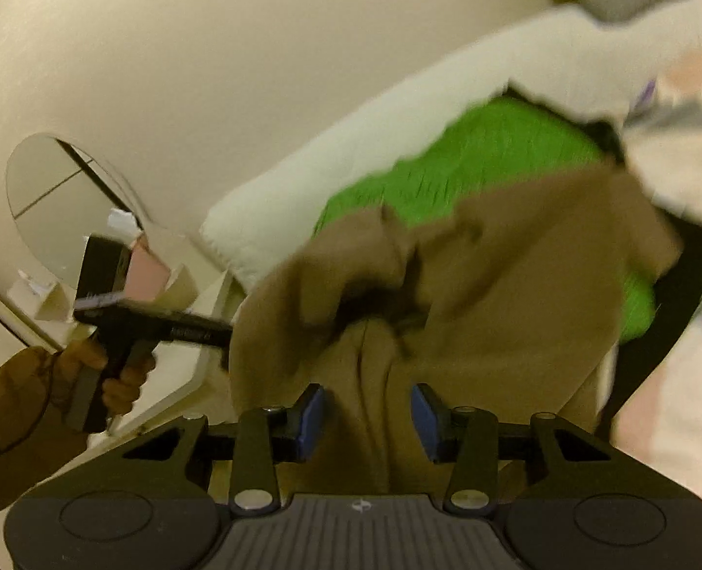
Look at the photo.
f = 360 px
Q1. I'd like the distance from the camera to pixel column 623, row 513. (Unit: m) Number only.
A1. 0.039

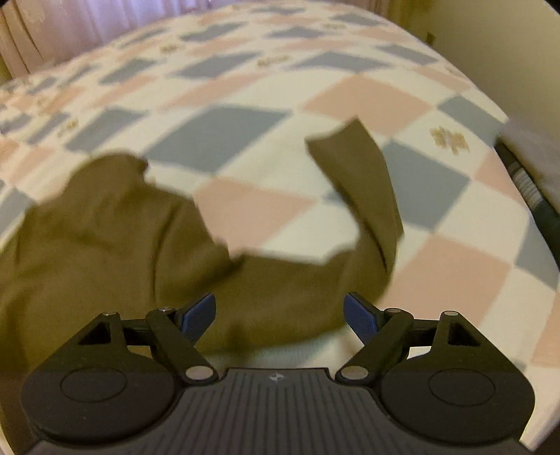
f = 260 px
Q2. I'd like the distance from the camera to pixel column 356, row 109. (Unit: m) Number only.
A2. 0.341

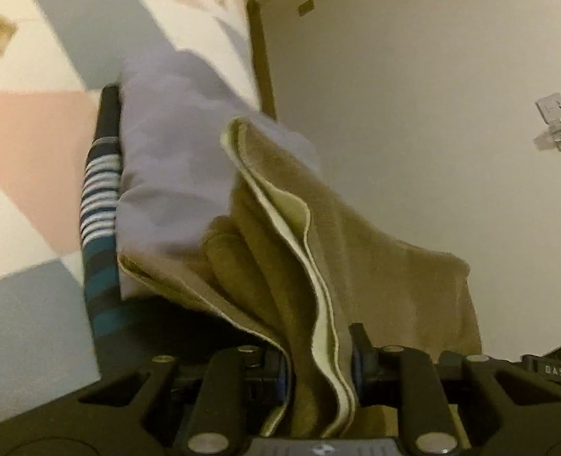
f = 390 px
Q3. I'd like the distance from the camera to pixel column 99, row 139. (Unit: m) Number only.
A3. 0.263

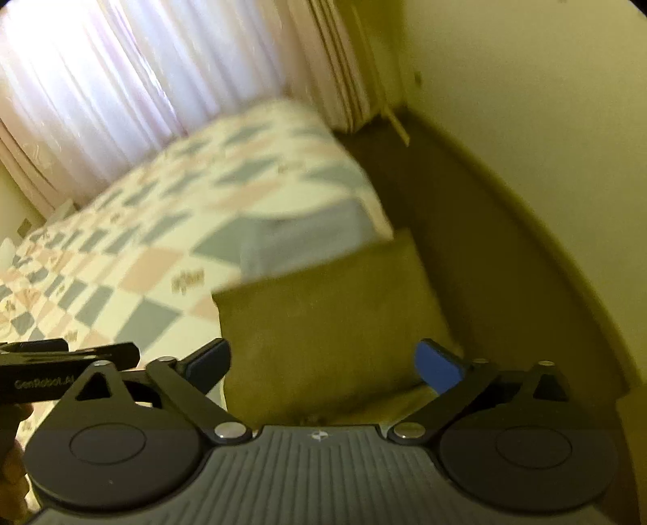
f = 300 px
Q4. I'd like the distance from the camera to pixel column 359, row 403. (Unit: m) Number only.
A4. 0.299

